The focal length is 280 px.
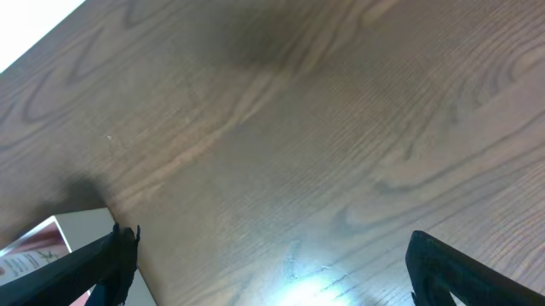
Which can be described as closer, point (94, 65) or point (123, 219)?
point (123, 219)

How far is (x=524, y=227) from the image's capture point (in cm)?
33.1

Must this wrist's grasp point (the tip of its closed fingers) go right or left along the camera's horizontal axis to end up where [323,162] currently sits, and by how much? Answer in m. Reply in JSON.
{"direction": "right", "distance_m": 0.073}

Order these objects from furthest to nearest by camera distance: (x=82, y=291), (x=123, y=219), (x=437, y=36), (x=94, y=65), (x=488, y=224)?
1. (x=94, y=65)
2. (x=123, y=219)
3. (x=437, y=36)
4. (x=488, y=224)
5. (x=82, y=291)

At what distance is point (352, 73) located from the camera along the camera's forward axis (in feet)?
1.255

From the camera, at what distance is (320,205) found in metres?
0.373

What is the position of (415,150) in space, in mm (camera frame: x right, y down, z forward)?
(191, -2, 360)

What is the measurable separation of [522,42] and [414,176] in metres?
0.219

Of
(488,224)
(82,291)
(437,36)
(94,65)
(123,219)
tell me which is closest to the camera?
(82,291)

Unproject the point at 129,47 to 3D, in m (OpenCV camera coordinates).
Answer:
(-0.228, -0.171, 0.446)

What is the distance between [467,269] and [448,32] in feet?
1.317

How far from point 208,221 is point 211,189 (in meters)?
0.046

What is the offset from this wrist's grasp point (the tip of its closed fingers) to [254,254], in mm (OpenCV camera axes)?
(-22, 108, 287)

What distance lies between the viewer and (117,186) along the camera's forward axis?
0.426 m

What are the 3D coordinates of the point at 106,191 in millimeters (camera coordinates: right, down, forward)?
(-255, 62, 429)

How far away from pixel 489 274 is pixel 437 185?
1.085ft

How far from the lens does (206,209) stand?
399 mm

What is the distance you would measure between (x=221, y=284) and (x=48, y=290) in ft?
1.184

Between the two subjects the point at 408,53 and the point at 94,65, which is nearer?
the point at 408,53

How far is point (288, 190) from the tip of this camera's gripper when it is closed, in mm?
289

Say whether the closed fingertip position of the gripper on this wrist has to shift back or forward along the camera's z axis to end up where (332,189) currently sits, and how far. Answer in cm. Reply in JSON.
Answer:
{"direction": "forward", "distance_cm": 27.8}

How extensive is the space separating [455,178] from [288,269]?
246mm

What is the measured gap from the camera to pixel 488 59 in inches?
13.98

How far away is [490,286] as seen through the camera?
0.061 meters

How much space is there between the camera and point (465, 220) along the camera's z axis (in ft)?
1.123

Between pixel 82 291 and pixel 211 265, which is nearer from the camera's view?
pixel 82 291

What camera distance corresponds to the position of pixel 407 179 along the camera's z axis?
0.358 meters
